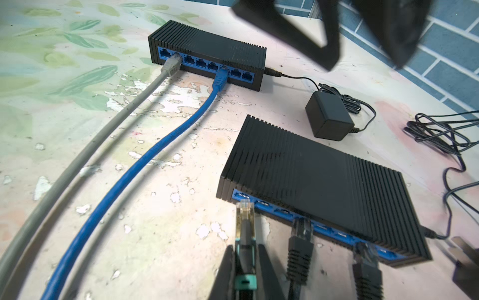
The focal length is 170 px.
Question: What would you say the width of the black ribbed box-shaped switch at (310, 182) is?
A) 2.7 cm
B) 4.4 cm
C) 11.4 cm
D) 7.1 cm
Answer: D

Question: Okay, and how long is the black ribbed box-shaped switch at (310, 182)?
A) 9.3 cm
B) 13.9 cm
Answer: B

Question: how far between the plug at (244, 215) and the desk at (155, 207)
A) 3.1 cm
B) 6.4 cm
Answer: B

Question: What distance is the desk at (155, 207) from the camera at?
A) 11.5 cm
B) 5.8 cm
Answer: A

Question: Find the distance between the black power adapter at (329, 119) and the camera.
A) 4.6 cm
B) 8.9 cm
C) 17.4 cm
Answer: C

Question: Along the viewing direction, how far away is the black ribbed box-shaped switch at (310, 182)?
A) 12.0 cm
B) 6.1 cm
Answer: A

